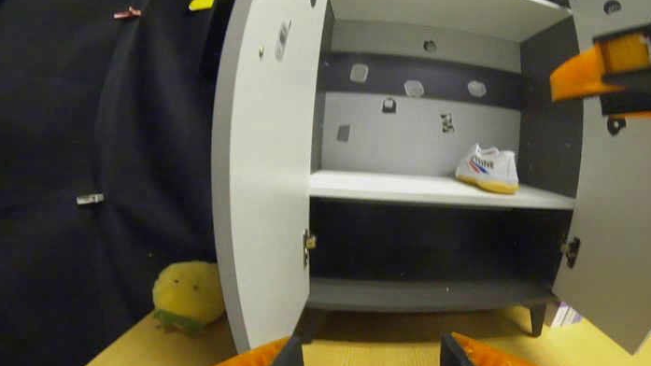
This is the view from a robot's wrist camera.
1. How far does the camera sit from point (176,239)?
89.5 cm
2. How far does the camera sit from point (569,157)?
42.6 cm
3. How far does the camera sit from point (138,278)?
85.3 cm
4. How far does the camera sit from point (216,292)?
58.2 cm
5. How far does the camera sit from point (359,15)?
61.5 cm
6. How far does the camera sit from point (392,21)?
62.8 cm
